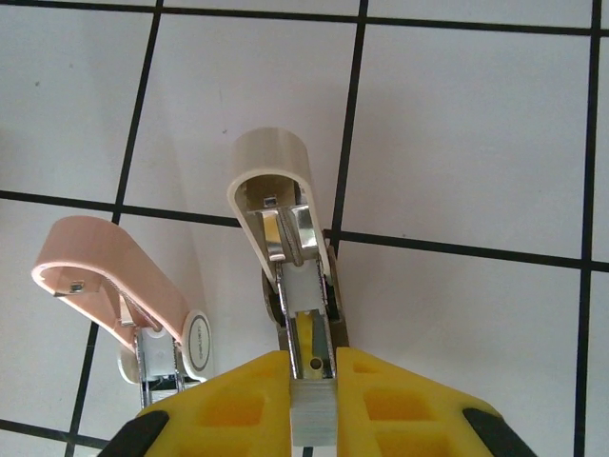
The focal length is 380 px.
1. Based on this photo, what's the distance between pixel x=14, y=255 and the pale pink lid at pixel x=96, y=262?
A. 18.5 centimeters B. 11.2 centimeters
B. 11.2 centimeters
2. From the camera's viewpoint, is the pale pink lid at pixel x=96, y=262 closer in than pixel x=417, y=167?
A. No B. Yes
B. Yes
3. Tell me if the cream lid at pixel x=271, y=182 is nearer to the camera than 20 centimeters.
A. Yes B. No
A. Yes
